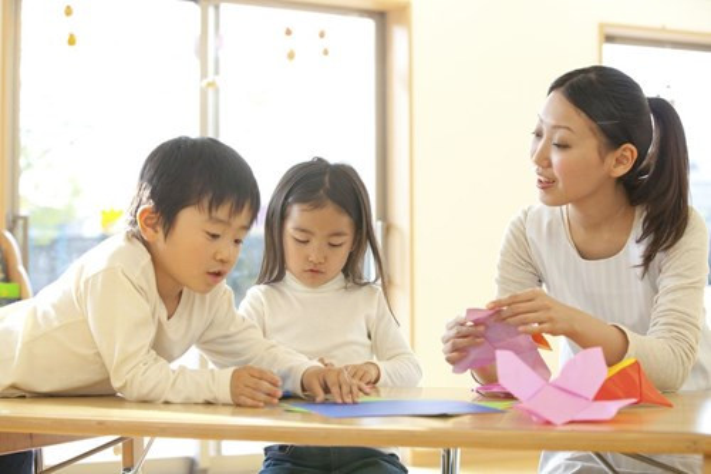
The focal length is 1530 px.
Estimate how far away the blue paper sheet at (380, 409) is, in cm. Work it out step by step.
Opposite edges: (287, 408), (500, 409)
Actual size ≈ 24.4 cm
Apparent size = sqrt((500 - 287)^2 + (409 - 408)^2) = 213 px
Depth = focal length * actual size / apparent size = 1530 * 24.4 / 213 = 175.3 cm
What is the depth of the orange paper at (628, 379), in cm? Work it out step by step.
Opposite edges: (594, 397), (672, 404)
Actual size ≈ 9.0 cm
Apparent size = sqrt((672 - 594)^2 + (404 - 397)^2) = 78 px
Depth = focal length * actual size / apparent size = 1530 * 9.0 / 78 = 176.5 cm
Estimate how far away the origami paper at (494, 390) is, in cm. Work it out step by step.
Opposite edges: (474, 391), (510, 393)
Actual size ≈ 4.5 cm
Apparent size = sqrt((510 - 474)^2 + (393 - 391)^2) = 36 px
Depth = focal length * actual size / apparent size = 1530 * 4.5 / 36 = 191.2 cm
